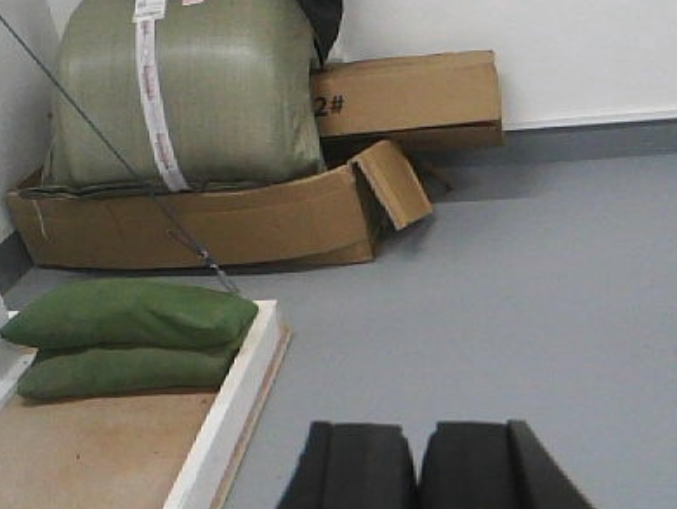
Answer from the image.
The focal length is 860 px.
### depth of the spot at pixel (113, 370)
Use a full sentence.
The depth of the spot at pixel (113, 370) is 1.68 m.

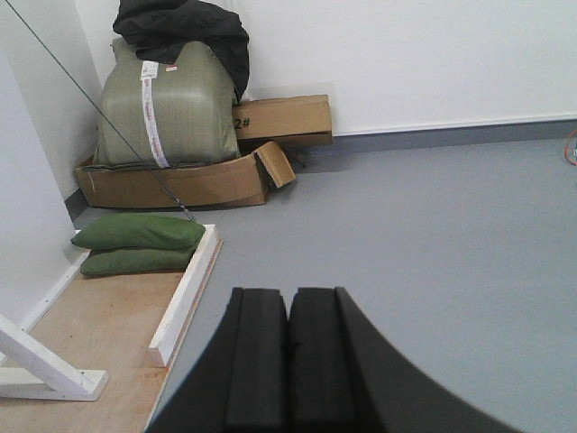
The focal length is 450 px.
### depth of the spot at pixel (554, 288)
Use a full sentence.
The depth of the spot at pixel (554, 288) is 1.37 m.

